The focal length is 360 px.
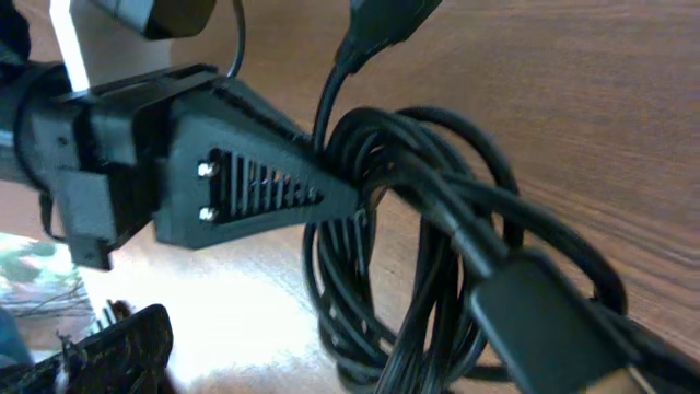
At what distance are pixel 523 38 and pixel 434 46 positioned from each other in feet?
0.260

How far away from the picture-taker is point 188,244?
0.151m

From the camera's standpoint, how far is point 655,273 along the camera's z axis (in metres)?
0.189

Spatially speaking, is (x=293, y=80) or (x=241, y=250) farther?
(x=293, y=80)

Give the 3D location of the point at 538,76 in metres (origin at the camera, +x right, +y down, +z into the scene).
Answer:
(0.143, -0.090, 0.263)

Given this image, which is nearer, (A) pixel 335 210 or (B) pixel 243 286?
(A) pixel 335 210

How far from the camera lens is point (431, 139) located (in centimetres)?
12.0

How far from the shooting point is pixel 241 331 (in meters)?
0.359

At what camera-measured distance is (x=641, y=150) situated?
21.0cm

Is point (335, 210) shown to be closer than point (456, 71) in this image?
Yes

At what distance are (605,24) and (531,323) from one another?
10.82 inches

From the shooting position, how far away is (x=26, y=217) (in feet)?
2.349

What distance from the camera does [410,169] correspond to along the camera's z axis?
108 mm

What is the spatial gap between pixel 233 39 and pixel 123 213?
0.556 meters

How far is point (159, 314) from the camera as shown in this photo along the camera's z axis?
3.55 inches

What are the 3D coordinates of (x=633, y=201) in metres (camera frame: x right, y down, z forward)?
(0.167, 0.003, 0.204)

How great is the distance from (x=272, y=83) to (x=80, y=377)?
0.458m

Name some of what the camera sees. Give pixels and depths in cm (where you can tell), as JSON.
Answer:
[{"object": "coil", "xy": [426, 219]}, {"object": "plug", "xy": [547, 317], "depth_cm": 6.5}]
